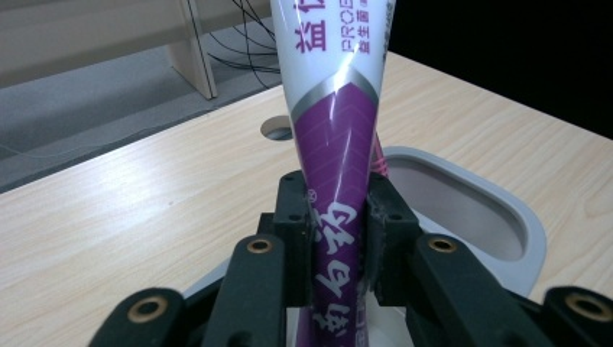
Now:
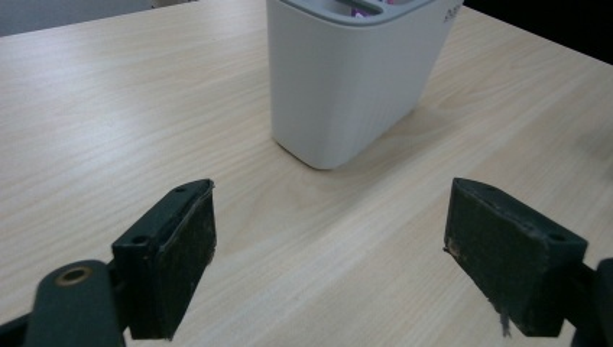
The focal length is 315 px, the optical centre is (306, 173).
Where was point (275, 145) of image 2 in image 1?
out of view
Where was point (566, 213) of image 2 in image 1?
out of view
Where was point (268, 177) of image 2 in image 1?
out of view
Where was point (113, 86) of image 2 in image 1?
[15, 320]
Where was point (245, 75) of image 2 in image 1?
[200, 277]
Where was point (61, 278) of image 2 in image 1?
on the gripper
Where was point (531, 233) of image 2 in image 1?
on the gripper
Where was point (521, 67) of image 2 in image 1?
[602, 209]
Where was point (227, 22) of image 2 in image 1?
[196, 165]
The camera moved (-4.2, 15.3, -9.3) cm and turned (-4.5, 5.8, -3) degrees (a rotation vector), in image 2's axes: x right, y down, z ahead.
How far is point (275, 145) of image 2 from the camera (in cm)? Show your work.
In image 1: out of view, so can't triangulate
Estimated depth: about 25.4 cm
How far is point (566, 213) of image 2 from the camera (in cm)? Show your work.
In image 1: out of view, so can't triangulate
Estimated depth: about 23.3 cm
